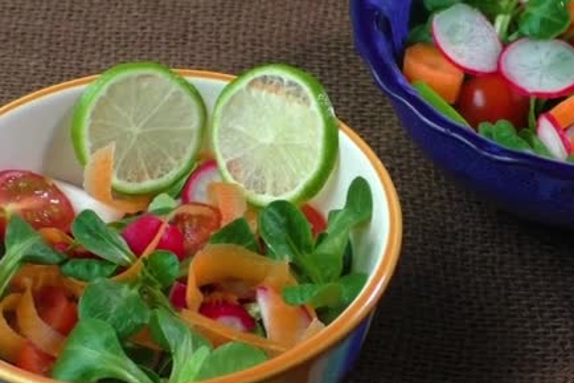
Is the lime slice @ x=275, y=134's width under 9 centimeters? Yep
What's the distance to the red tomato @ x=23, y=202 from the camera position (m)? 0.52 meters
